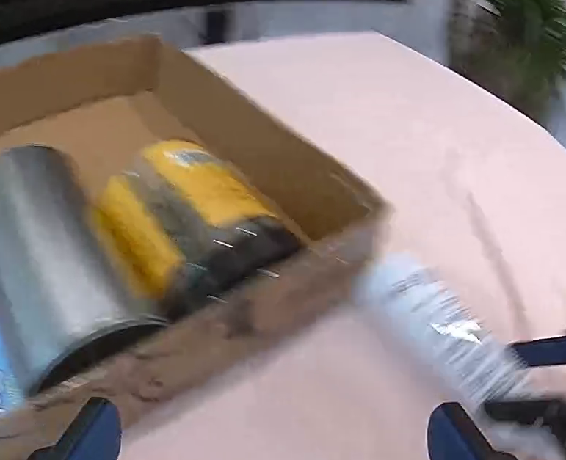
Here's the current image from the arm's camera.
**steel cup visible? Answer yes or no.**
yes

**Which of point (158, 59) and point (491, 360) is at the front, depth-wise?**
point (491, 360)

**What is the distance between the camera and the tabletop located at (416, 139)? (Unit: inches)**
approx. 20 in

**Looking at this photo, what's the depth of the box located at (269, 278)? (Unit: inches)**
approx. 9 in

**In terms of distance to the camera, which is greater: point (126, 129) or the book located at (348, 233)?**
book not found

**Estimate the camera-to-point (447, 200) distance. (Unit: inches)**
approx. 17 in

